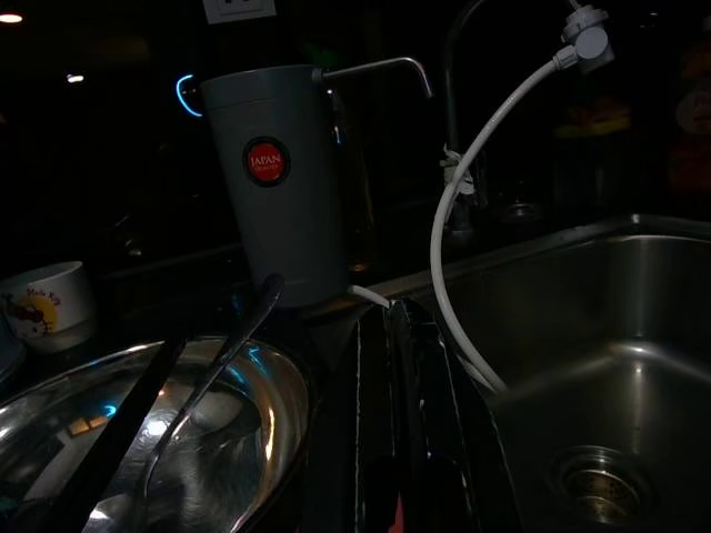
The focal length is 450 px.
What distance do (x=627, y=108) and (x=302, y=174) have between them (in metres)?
0.52

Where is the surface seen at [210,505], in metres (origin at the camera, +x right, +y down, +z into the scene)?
(-0.059, 0.099, 0.180)

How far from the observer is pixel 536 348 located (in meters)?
0.62

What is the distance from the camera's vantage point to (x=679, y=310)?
23.36 inches

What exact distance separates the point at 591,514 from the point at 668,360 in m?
0.27

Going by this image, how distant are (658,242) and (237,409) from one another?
617 mm

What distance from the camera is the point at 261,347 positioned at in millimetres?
231

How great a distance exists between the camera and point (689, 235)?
0.59 metres

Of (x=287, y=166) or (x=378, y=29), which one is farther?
(x=378, y=29)

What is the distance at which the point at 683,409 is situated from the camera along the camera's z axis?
55.1cm

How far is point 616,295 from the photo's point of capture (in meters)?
0.63

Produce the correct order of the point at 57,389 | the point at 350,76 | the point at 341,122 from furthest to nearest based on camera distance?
the point at 341,122
the point at 350,76
the point at 57,389

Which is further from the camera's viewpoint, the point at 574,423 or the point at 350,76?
the point at 574,423

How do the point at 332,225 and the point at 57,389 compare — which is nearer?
the point at 57,389

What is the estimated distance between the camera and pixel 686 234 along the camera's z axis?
59.2 centimetres

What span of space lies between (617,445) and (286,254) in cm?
44.6

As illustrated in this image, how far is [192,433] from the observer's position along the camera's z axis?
8.39 inches

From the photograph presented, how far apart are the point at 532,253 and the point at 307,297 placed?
0.32 m

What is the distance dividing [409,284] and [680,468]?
359 millimetres

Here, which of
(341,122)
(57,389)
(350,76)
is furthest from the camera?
(341,122)

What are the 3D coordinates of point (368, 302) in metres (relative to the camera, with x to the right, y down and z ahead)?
(0.013, 0.049, 0.539)

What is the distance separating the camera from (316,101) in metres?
0.44

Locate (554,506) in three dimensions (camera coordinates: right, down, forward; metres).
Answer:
(0.208, 0.259, 0.469)
